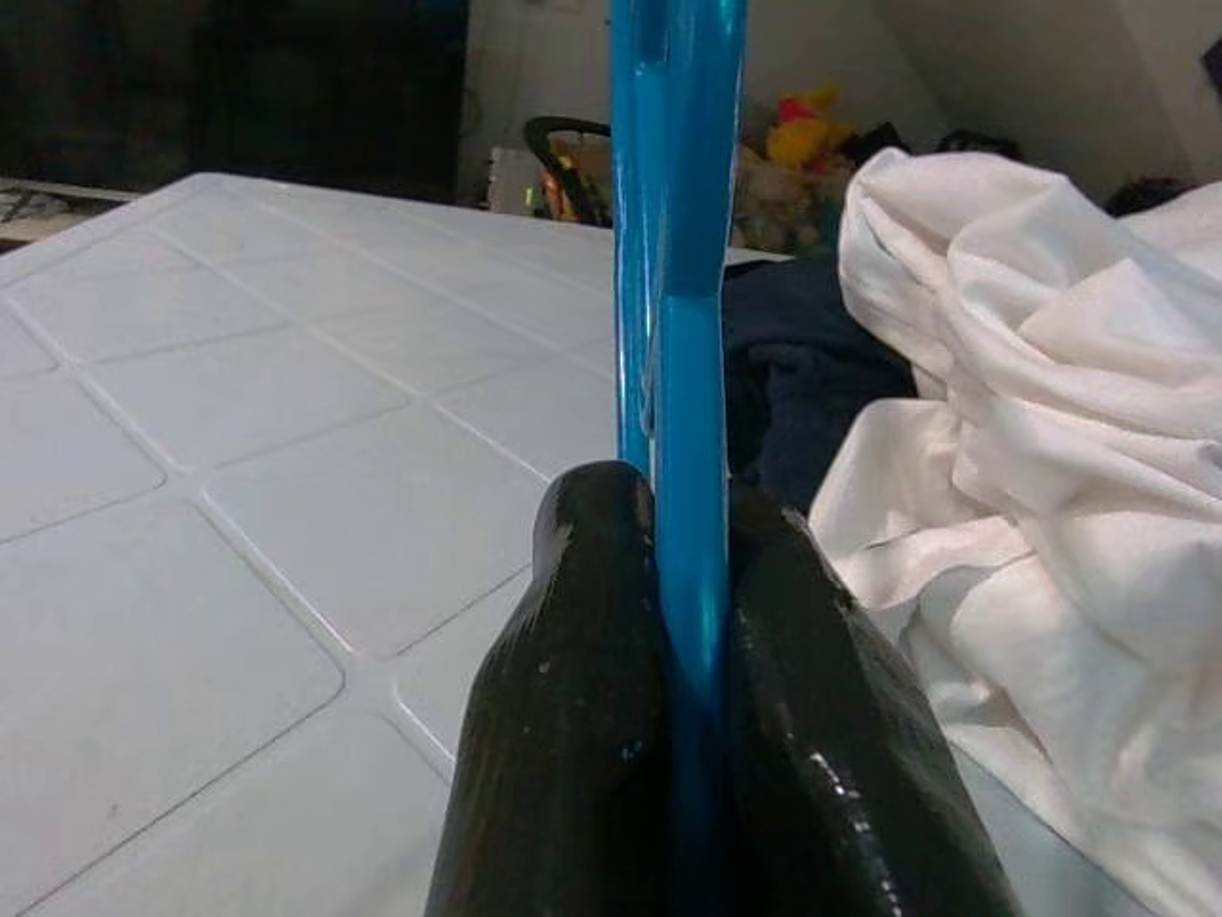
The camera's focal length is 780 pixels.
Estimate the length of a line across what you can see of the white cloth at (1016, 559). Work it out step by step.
Real span: about 18.8 cm
Edges: (1016, 165), (1016, 793)
Apparent span = 793 - 165 = 628 px
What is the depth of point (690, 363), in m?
0.072
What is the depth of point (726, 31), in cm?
6.6
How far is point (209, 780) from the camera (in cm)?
16.4
